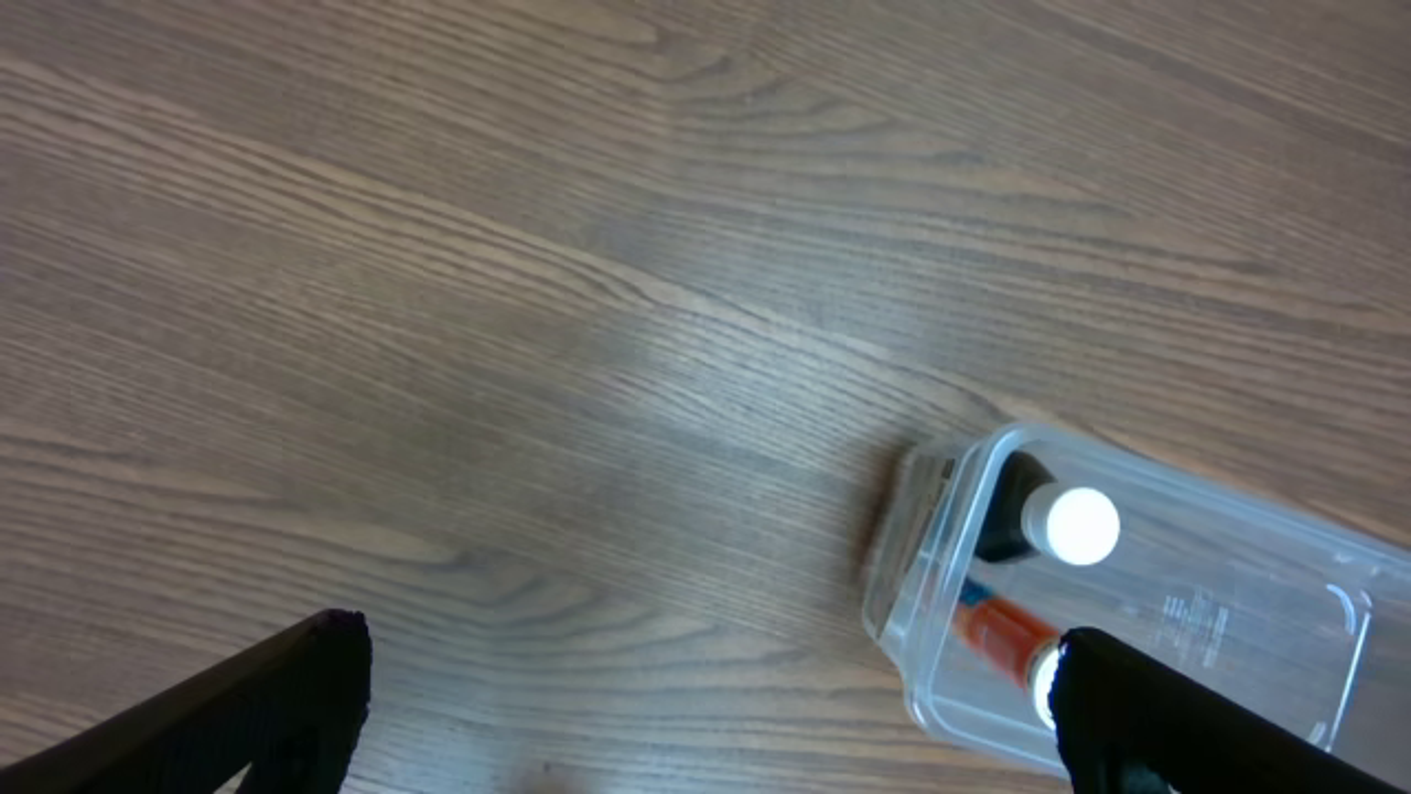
Which side of the photo is the container at column 1237, row 585 on, left or right?
Answer: right
Say someone nudges the container at column 1237, row 585 straight away from the middle of the picture. Would it slide right or left?
Answer: right
